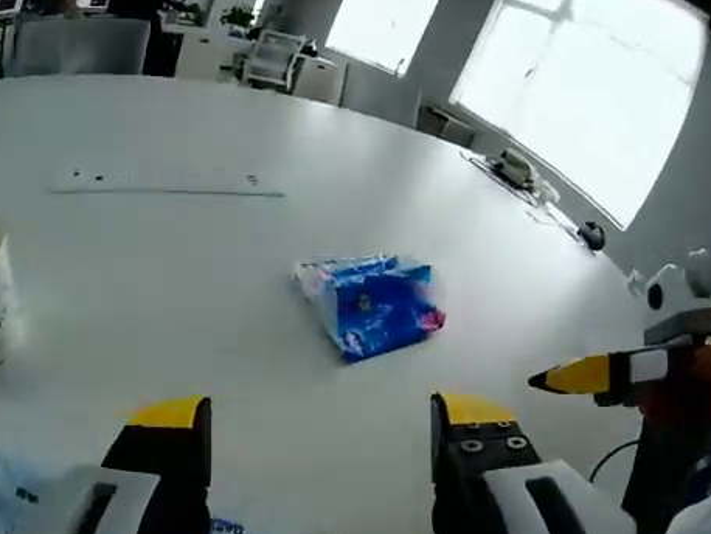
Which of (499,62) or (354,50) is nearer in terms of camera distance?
(499,62)

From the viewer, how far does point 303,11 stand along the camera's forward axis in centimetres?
399.1

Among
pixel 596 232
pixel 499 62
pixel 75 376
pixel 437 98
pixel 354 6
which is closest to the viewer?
pixel 75 376

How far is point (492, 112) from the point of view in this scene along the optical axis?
222.4 cm

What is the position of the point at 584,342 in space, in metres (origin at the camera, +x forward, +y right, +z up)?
(0.458, 0.401, -0.132)

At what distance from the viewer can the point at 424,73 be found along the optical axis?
8.561 feet

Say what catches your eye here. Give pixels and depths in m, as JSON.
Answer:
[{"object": "blue packet", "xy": [370, 305], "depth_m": 0.289}]

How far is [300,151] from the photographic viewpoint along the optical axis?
54.0cm

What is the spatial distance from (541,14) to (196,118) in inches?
107.13

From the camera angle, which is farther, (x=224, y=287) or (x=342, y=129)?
(x=342, y=129)

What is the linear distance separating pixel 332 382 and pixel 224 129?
0.466m

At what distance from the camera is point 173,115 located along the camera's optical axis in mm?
470

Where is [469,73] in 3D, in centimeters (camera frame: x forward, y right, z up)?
(230.8, 100.8, 160.3)

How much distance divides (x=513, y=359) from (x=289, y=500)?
0.948 feet

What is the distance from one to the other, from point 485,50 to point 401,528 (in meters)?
2.987

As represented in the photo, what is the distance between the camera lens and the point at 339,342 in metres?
0.249

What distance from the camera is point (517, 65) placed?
1.966 m

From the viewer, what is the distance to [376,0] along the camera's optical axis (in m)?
2.945
